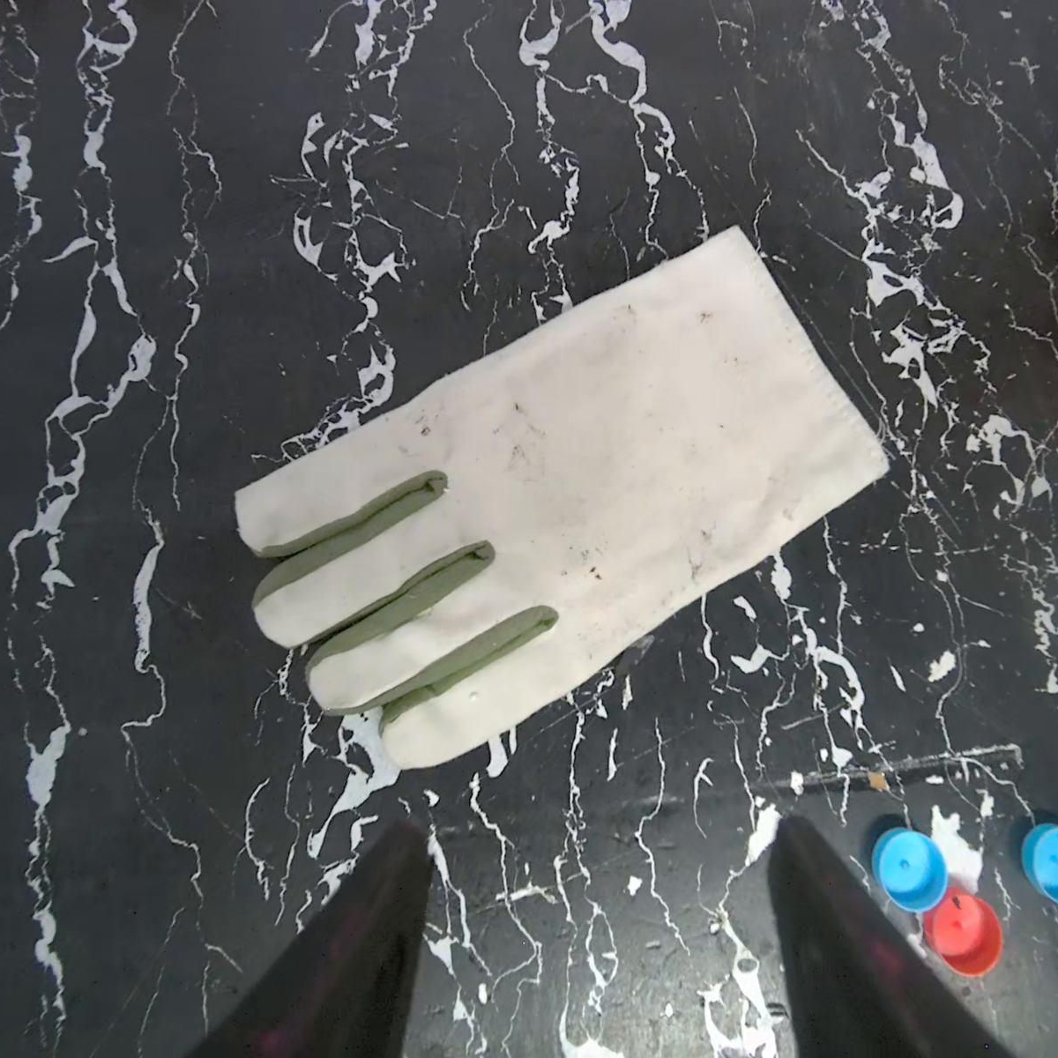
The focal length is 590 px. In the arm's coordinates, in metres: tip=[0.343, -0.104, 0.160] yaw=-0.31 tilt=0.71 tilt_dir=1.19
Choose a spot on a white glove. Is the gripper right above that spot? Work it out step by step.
White glove: pixel (603, 468)
Spot straight below the gripper: (585, 745)
Error right in the image ≈ 0.006 m
Error up in the image ≈ 0.106 m
Image right, in the arm's axes = (cos(yaw), sin(yaw)) = (cos(-0.31), sin(-0.31)) = (0.952, -0.305)
Image up, in the arm's axes = (-sin(yaw), cos(yaw)) = (0.305, 0.952)
Move = error right × image right + error up × image up = 0.006 × (0.952, -0.305) + 0.106 × (0.305, 0.952) = (0.038, 0.099) m
Goal = tip + move = (0.343, -0.104) + (0.038, 0.099) = (0.381, -0.005) m
Distance to move = √(0.038² + 0.099²) = 0.106 m
Lined up (within 0.02 m)? 0.106 ≥ 0.02, so no
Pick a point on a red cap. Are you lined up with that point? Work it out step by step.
Red cap: pixel (962, 923)
Spot straight below the gripper: (585, 745)
Error right in the image ≈ 0.145 m
Error up in the image ≈ -0.063 m
Image right, in the arm's axes = (cos(yaw), sin(yaw)) = (cos(-0.31), sin(-0.31)) = (0.952, -0.305)
Image up, in the arm's axes = (-sin(yaw), cos(yaw)) = (0.305, 0.952)
Move = error right × image right + error up × image up = 0.145 × (0.952, -0.305) + (-0.063) × (0.305, 0.952) = (0.119, -0.104) m
Goal = tip + move = (0.343, -0.104) + (0.119, -0.104) = (0.462, -0.208) m
Distance to move = √(0.119² + (-0.104)²) = 0.158 m
Lined up (within 0.02 m)? 0.158 ≥ 0.02, so no
